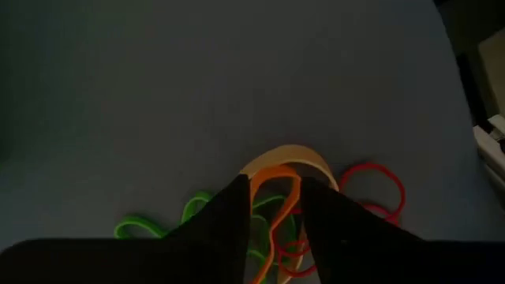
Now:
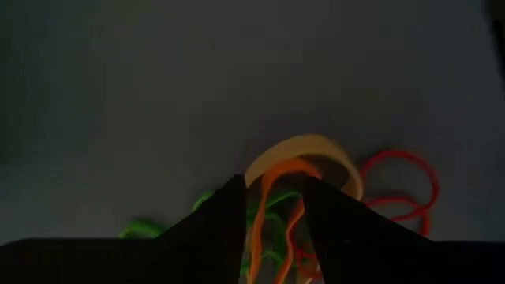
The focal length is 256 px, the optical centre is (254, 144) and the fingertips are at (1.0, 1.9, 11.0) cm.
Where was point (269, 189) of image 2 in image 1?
[256, 192]
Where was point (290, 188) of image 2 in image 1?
[275, 192]
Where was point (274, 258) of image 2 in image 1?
[257, 257]
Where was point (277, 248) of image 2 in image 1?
[261, 247]
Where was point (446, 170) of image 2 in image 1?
[413, 182]
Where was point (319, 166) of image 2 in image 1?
[299, 174]
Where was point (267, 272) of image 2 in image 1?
[250, 270]
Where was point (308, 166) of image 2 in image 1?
[292, 173]
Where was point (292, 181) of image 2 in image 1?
[275, 186]
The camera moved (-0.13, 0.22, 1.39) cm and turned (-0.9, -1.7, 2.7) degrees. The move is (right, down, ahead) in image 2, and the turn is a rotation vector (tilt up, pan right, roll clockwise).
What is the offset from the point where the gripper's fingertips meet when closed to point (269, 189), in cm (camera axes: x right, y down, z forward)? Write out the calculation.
Match in image 1: (256, 192)
Lens distortion: small
Without the rotation = (256, 192) rotated by (0.9, 1.7, -2.7) degrees = (266, 188)
Disparity in x = 266 − 269 = -3 px, too small to triangulate
Depth by eye ≈ 11.4 cm
Right of the camera = (x − centre x) × depth / focal length = (269 − 254) × 11.4 / 256 = 0.7 cm
Down from the camera = (y − centre y) × depth / focal length = (189 − 144) × 11.4 / 256 = 2.0 cm
Offset = (right, down, depth) − fingertips = (0.7, 2.0, 11.4) − (1.0, 1.9, 11.0) = (-0.3, 0.1, 0.4) cm
If I closed now, would that point be between the fingertips? yes
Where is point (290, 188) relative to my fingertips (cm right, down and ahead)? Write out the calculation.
Match in image 1: (275, 192)
Lens distortion: small
Without the rotation = (275, 192) rotated by (0.9, 1.7, -2.7) degrees = (285, 187)
Disparity in x = 285 − 290 = -5 px, too small to triangulate
Depth by eye ≈ 11.7 cm
Right of the camera = (x − centre x) × depth / focal length = (290 − 254) × 11.7 / 256 = 1.6 cm
Down from the camera = (y − centre y) × depth / focal length = (188 − 144) × 11.7 / 256 = 2.0 cm
Offset = (right, down, depth) − fingertips = (1.6, 2.0, 11.7) − (1.0, 1.9, 11.0) = (0.6, 0.1, 0.7) cm
If I closed now, would that point be between the fingertips? maybe
